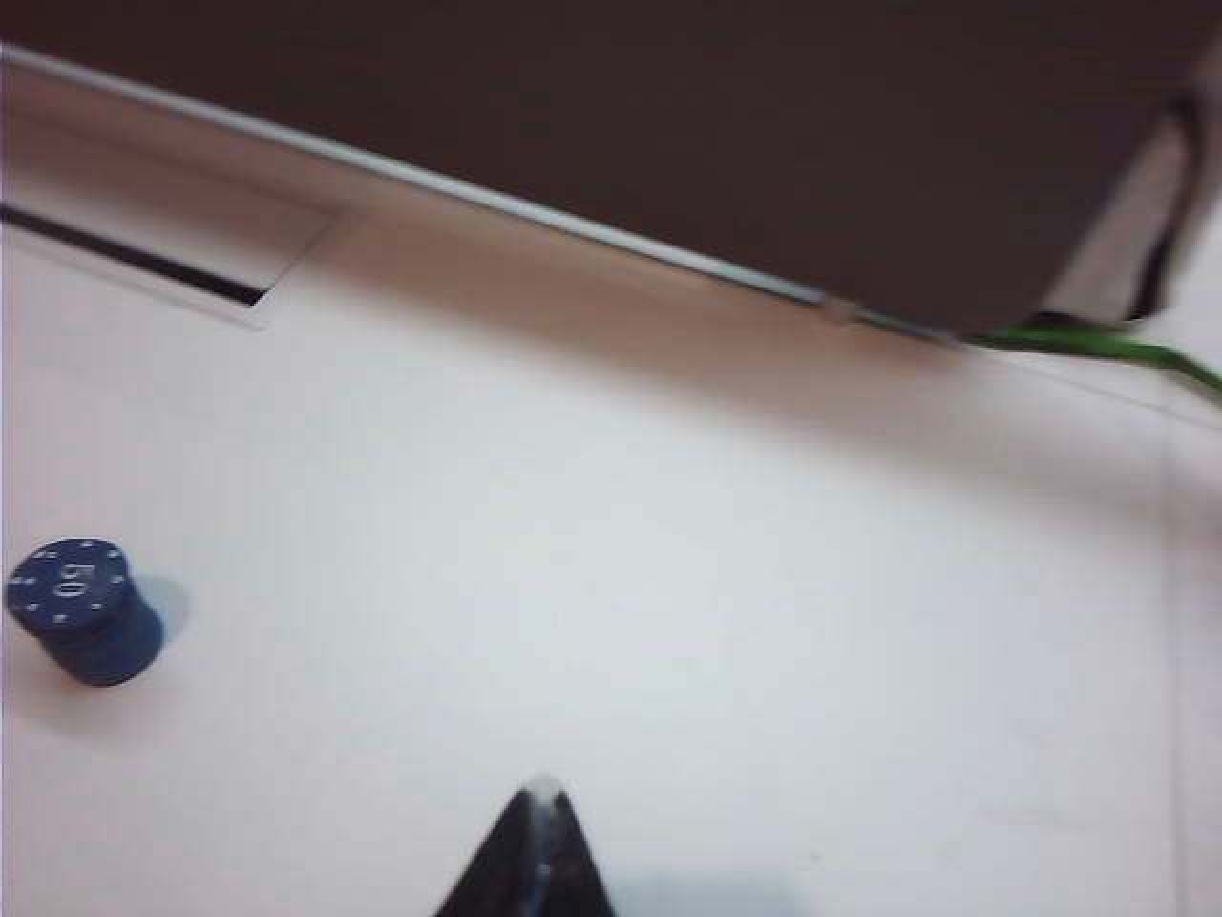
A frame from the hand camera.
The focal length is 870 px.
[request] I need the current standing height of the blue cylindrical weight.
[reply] 5.3 cm
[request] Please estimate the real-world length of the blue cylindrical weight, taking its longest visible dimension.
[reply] 6.3 cm
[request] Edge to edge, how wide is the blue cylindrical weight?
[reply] 4.4 cm
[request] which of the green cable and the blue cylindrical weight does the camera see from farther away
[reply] the green cable
